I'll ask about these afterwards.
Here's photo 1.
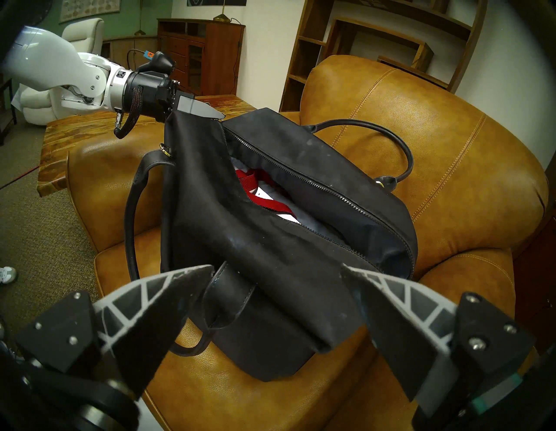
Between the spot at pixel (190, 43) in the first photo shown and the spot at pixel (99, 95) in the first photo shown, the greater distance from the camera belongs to the spot at pixel (190, 43) in the first photo shown.
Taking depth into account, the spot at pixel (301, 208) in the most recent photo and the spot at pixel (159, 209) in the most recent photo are 33 centimetres apart.
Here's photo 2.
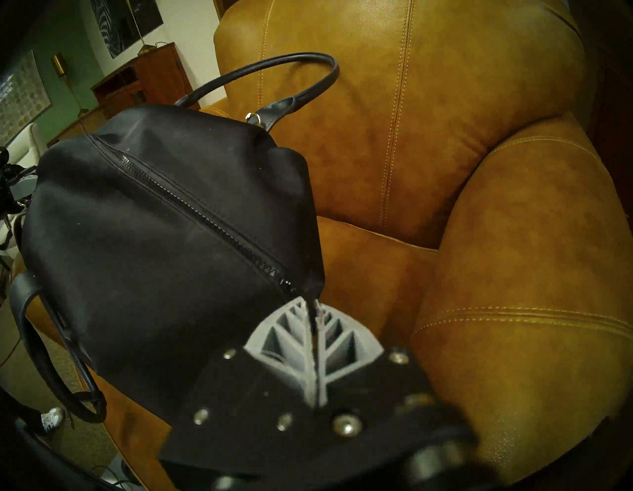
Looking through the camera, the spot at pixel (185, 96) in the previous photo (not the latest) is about 30 centimetres away.
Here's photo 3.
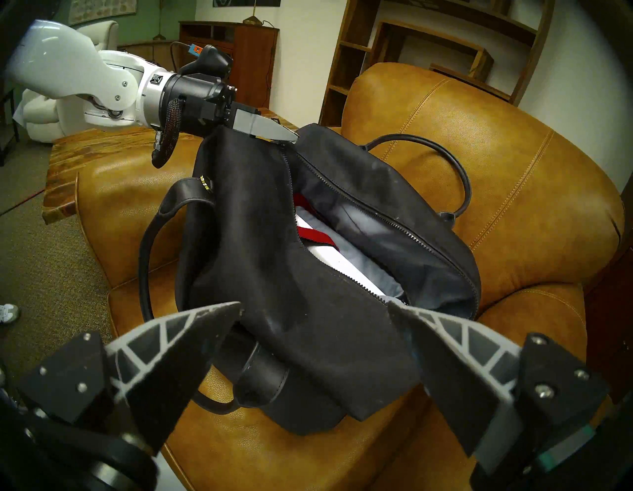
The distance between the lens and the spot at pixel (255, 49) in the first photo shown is 205 centimetres.
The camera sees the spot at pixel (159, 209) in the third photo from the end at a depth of 47 centimetres.
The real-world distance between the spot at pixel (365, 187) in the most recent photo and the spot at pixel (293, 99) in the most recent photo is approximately 232 centimetres.
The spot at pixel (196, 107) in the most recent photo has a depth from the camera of 24 centimetres.
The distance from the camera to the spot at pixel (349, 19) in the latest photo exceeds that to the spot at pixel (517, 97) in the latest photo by 41 centimetres.
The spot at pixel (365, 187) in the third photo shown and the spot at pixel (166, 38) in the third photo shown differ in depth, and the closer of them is the spot at pixel (365, 187) in the third photo shown.
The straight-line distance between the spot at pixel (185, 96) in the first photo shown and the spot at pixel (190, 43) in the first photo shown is 265 centimetres.
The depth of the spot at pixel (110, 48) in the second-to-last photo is 228 centimetres.
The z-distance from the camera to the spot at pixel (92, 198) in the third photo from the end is 37 centimetres.
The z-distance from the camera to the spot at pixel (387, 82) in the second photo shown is 33 centimetres.
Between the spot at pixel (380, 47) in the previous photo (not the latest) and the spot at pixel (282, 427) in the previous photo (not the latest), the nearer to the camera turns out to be the spot at pixel (282, 427) in the previous photo (not the latest).
